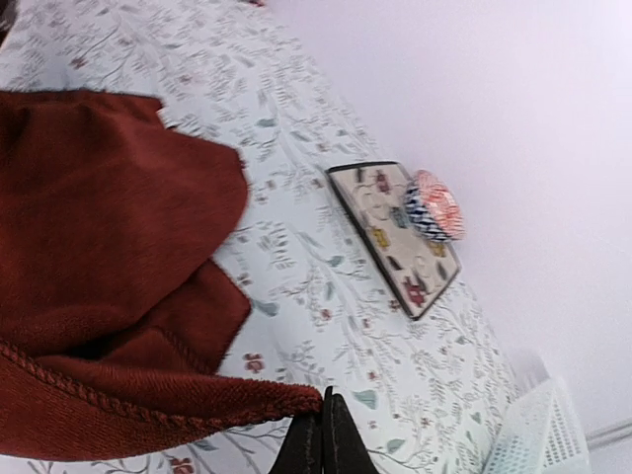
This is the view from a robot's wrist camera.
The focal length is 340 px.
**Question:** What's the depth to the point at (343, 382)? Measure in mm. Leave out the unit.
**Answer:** 281

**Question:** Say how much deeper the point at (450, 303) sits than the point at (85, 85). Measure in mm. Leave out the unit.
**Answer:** 236

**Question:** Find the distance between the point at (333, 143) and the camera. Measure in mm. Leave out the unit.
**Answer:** 478

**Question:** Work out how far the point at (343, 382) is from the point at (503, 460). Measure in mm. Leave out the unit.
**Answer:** 263

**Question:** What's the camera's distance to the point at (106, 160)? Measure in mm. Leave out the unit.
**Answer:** 202

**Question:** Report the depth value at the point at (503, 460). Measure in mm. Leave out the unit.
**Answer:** 314

